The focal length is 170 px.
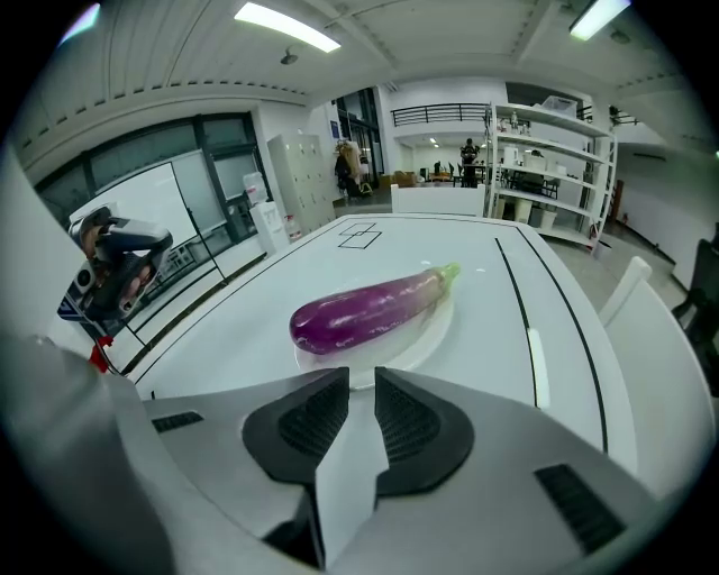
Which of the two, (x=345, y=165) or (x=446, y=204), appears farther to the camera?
(x=345, y=165)

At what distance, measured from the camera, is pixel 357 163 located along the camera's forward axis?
10.158 feet

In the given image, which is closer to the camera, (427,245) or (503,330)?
(503,330)

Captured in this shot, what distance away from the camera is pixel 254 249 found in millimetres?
2372

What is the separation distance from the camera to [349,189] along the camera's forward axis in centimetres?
339.3

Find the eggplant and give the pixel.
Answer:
(371, 309)

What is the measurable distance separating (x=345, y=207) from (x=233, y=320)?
3.45m

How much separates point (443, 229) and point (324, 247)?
0.788ft

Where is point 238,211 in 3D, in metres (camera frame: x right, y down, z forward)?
(-1.912, -1.169, 2.201)

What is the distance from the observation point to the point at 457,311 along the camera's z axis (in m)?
0.15

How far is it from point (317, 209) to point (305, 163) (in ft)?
2.52

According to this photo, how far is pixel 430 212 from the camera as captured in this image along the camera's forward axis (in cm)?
54.4

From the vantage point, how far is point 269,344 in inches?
6.16

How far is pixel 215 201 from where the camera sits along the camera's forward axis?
6.086 feet

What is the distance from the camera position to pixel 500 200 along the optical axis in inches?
64.12

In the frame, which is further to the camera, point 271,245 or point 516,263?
point 271,245

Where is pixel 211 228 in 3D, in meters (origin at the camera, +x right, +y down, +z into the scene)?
(-2.159, -0.838, 1.926)

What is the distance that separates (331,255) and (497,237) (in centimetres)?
30.1
